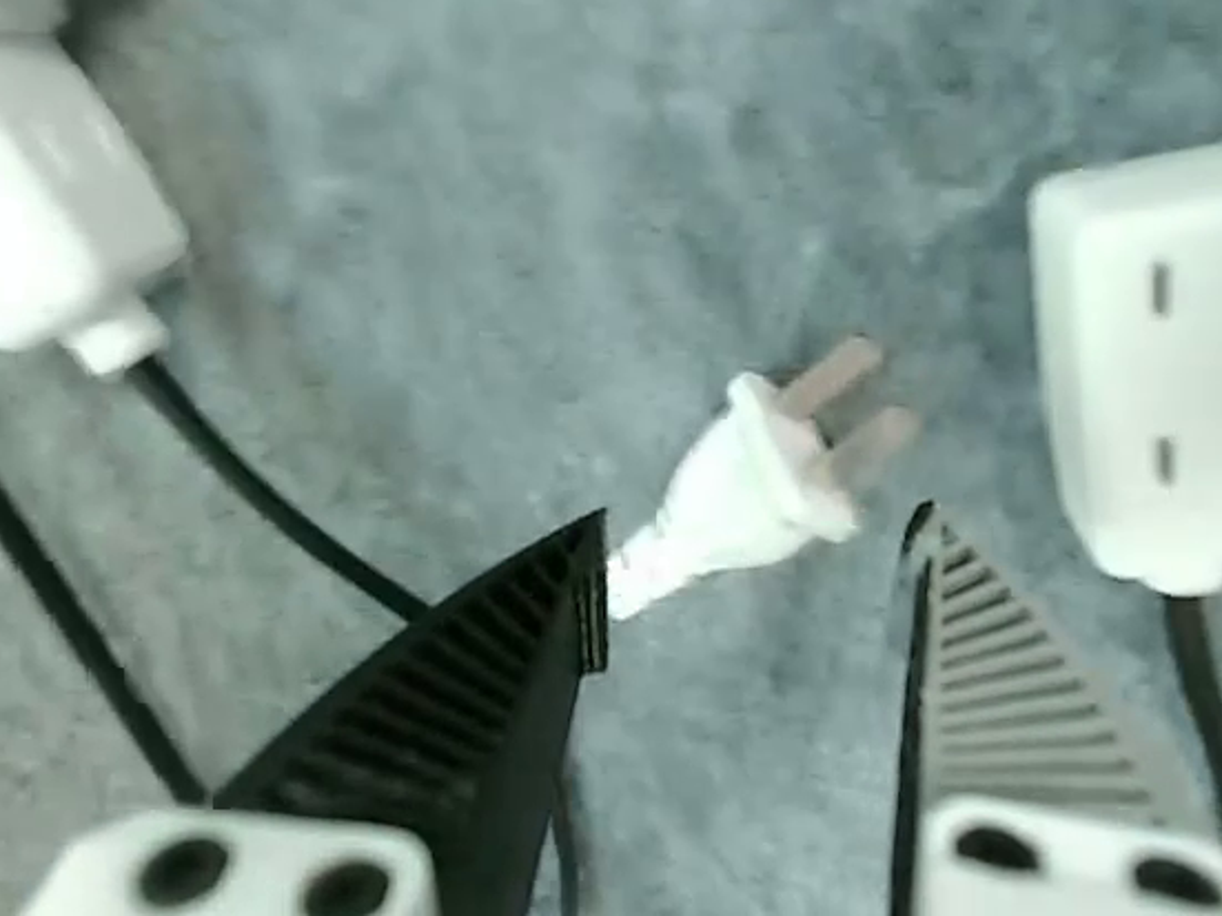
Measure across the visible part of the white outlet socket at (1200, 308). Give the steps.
Actual span ≈ 5.4 cm
Opposite edges: (1190, 150), (1218, 588)
Span in pixels = sqrt((1218 - 1190)^2 + (588 - 150)^2) = 439 px
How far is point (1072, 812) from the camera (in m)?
0.078
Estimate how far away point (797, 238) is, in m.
0.130
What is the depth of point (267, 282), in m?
0.143
